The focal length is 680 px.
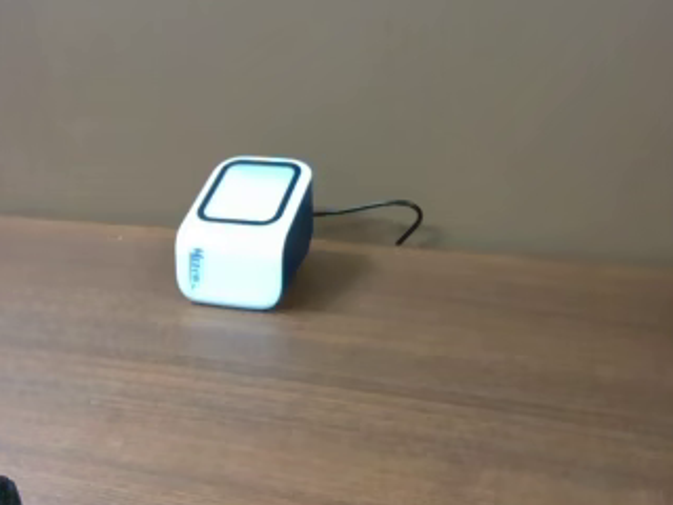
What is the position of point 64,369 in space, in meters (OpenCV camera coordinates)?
(-0.186, 0.080, 0.469)

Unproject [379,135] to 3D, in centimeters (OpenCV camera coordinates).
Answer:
(3.9, -10.5, 61.9)

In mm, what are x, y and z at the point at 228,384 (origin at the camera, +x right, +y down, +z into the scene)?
(-71, 86, 449)

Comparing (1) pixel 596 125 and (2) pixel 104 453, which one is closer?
(2) pixel 104 453

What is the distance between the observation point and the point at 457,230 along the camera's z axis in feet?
2.086

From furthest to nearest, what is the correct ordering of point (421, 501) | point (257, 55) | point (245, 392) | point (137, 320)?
1. point (257, 55)
2. point (137, 320)
3. point (245, 392)
4. point (421, 501)

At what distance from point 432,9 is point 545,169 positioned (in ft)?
0.549

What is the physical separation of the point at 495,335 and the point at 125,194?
1.372ft

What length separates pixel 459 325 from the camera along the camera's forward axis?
0.507 m

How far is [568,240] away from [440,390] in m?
0.249

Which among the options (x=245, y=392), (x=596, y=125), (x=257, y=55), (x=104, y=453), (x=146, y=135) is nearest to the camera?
(x=104, y=453)

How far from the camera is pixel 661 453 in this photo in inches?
14.69

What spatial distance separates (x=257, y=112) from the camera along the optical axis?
2.098 ft

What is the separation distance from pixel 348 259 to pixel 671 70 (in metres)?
0.308

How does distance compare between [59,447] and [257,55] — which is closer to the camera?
[59,447]

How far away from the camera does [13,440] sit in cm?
40.3

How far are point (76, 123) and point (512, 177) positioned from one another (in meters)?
0.431

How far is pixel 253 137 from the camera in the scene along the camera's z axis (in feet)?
2.136

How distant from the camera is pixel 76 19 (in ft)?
2.128

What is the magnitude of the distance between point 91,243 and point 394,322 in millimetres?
327

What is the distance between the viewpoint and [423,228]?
643mm

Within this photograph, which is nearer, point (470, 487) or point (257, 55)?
point (470, 487)

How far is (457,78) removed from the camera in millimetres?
582
